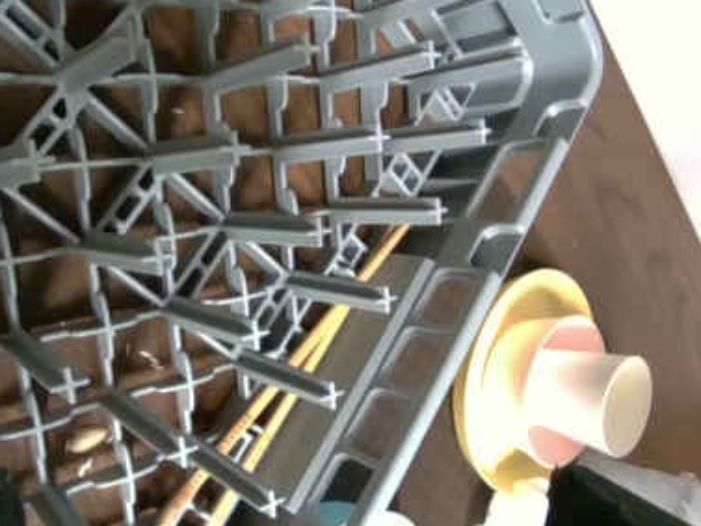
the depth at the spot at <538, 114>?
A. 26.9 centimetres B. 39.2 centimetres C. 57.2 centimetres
B.
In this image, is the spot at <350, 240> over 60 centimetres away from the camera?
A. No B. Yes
A.
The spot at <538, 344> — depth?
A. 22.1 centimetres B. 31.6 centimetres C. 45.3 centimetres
C.
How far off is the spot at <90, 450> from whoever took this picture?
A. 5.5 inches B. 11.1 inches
B.
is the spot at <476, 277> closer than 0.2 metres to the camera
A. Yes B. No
B.
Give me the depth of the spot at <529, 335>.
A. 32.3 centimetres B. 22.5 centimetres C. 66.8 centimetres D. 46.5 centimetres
D.
